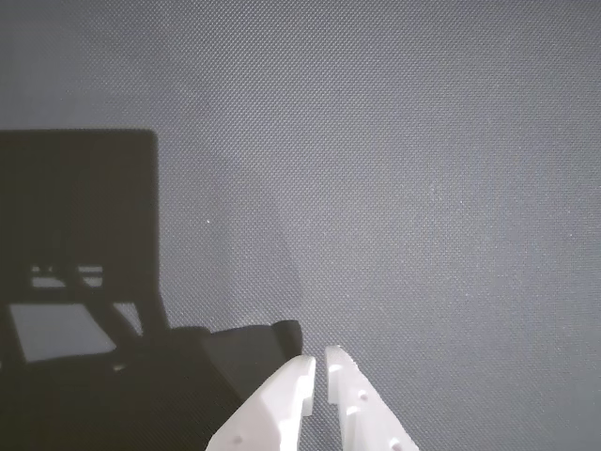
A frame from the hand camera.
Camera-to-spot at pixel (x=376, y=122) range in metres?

0.140

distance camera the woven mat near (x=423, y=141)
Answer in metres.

0.141

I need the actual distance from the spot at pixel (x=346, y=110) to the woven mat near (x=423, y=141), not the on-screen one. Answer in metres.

0.023

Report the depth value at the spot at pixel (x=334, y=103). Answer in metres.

0.140

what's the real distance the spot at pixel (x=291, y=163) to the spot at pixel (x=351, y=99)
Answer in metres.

0.024

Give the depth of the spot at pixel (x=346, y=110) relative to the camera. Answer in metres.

0.140

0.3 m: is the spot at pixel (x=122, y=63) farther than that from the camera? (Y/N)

N.

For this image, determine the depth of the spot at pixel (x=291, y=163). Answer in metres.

0.139

